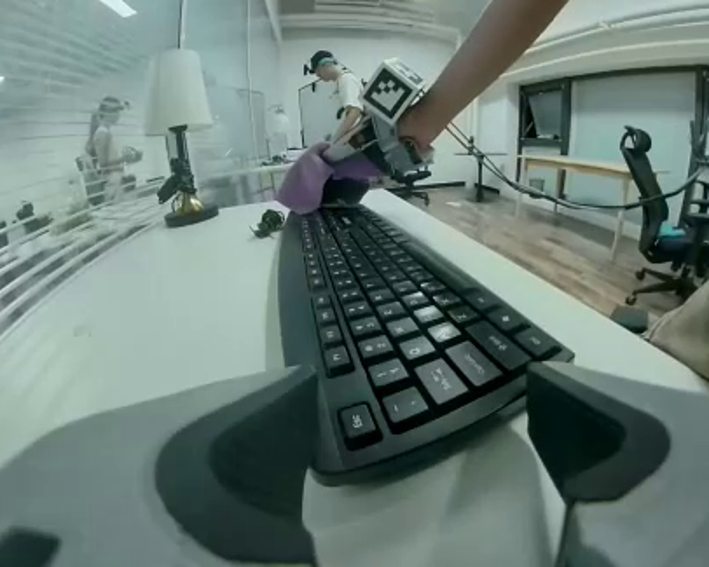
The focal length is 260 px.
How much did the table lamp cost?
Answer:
I can't tell what the lamp cost from the photo.
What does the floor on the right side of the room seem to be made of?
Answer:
It seems to be made of wood or wood-look planks.
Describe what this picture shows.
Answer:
A gripper holds one end of a black keyboard on a white table while a hand-held device with a patterned cube grips a purple cloth at the far end, with a lamp, people and office furniture around the room.
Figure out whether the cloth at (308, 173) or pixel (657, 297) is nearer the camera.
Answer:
cloth at (308, 173)
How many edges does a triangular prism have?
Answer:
A triangular prism has nine edges.
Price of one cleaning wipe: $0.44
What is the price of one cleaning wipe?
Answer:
One cleaning wipe costs $0.44.
